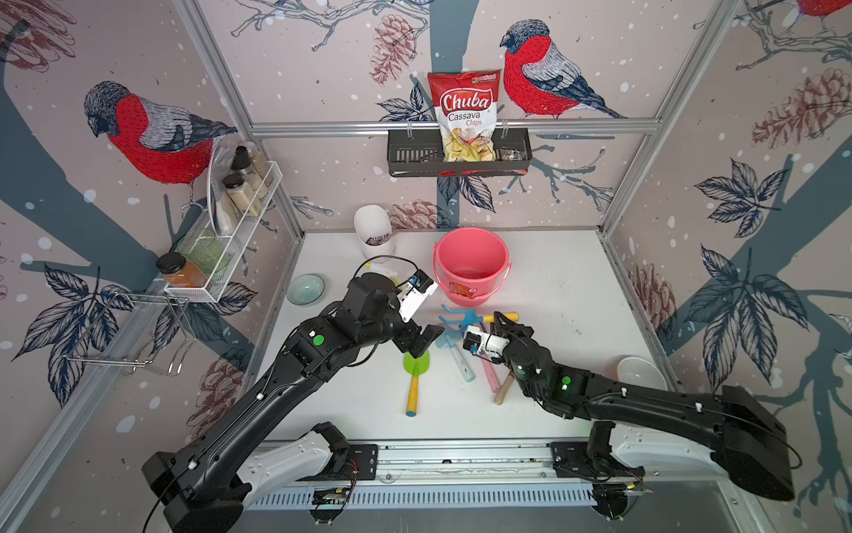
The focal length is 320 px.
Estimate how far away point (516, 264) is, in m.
1.137
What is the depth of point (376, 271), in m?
0.901
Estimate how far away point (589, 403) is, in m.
0.541
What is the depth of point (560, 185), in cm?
117.5
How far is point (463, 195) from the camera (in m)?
1.192
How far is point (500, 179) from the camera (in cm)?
114.0
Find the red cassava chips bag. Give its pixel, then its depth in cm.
(467, 115), 83.5 cm
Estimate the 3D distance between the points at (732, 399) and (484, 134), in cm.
73.5
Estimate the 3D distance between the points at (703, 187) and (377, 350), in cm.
89.1
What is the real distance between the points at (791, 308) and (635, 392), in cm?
40.2
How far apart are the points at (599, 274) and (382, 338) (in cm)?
84.8
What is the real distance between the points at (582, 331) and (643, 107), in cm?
67.1
